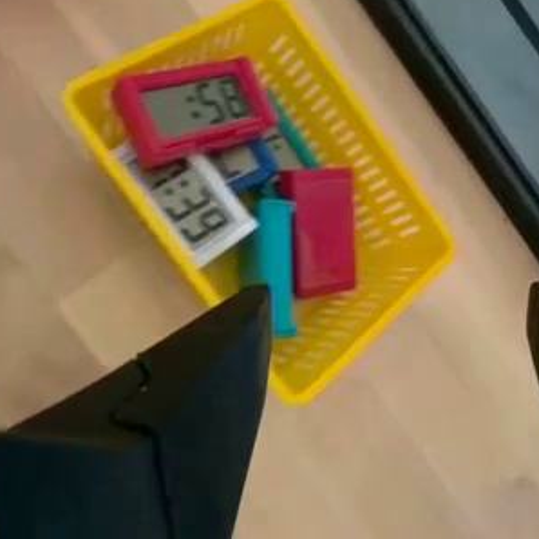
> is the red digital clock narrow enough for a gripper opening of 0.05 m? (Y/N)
Y
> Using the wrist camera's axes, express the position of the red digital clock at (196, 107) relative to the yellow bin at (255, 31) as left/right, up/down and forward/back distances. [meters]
left: 0.020, then down: 0.042, then back: 0.033
